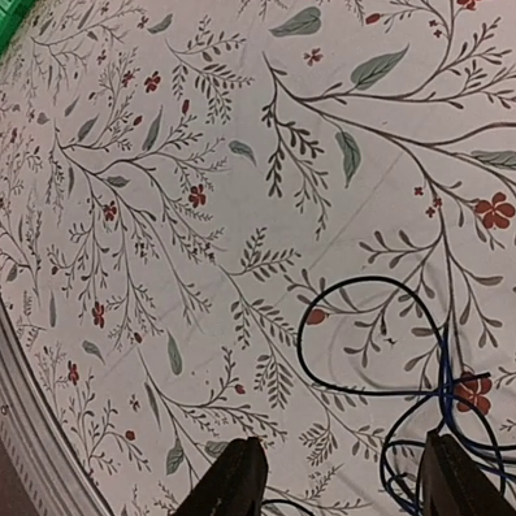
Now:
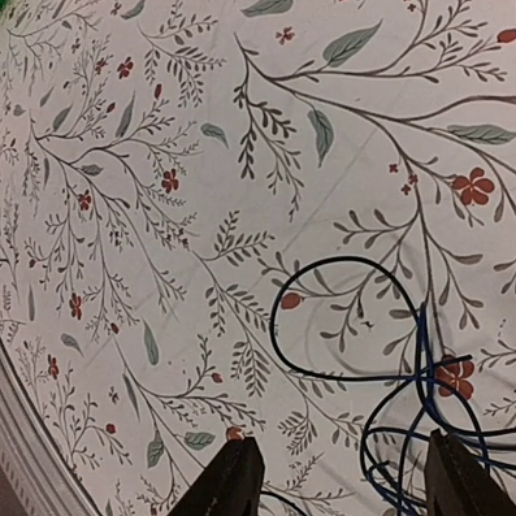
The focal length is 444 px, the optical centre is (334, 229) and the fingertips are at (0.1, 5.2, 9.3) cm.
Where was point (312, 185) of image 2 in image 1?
[339, 205]
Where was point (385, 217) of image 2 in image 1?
[409, 238]
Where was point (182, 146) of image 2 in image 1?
[210, 162]
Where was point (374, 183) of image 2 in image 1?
[400, 205]
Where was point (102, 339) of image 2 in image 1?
[124, 348]
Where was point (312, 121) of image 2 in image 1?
[340, 143]
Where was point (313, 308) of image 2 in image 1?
[338, 324]
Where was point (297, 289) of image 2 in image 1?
[322, 306]
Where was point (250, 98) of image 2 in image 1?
[278, 117]
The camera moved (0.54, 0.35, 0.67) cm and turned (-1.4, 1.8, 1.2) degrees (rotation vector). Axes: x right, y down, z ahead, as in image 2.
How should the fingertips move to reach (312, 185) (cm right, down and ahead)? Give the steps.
Match in image 1: (339, 205)
Lens distortion: small
With the camera's turn undone = (339, 205) rotated by (1.4, -1.8, -1.2) degrees = (324, 194)
Disparity in x = 324 − 312 = 12 px
Pixels from centre = 324 − 334 = -10 px
Depth = (focal length × move right − pixels from centre × move ahead) / disparity = (444 × 0.54 − (-10) × 0.67) / 12 = (239.76 − (-6.7)) / 12 = 246.46 / 12 = 20.5 cm
Right of the camera = (x − centre x) × depth / focal length = (312 − 334) × 20.5 / 444 = -1.0 cm
Down from the camera = (y − centre y) × depth / focal length = (185 − 229) × 20.5 / 444 = -2.0 cm
Offset = (right, down, depth) − fingertips = (-1.0, -2.0, 20.5) − (0.1, 5.2, 9.3) = (-1.1, -7.2, 11.2) cm
Would the fingertips close on that exact spot? no
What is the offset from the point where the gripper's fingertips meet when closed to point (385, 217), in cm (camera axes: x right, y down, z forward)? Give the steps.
Match in image 1: (409, 238)
Lens distortion: too large to triangulate
Depth ≈ 18.3 cm
Right of the camera = (x − centre x) × depth / focal length = (385 − 334) × 18.3 / 444 = 2.1 cm
Down from the camera = (y − centre y) × depth / focal length = (217 − 229) × 18.3 / 444 = -0.5 cm
Offset = (right, down, depth) − fingertips = (2.1, -0.5, 18.3) − (0.1, 5.2, 9.3) = (2.0, -5.7, 9.0) cm
Would the fingertips close on that exact spot? no
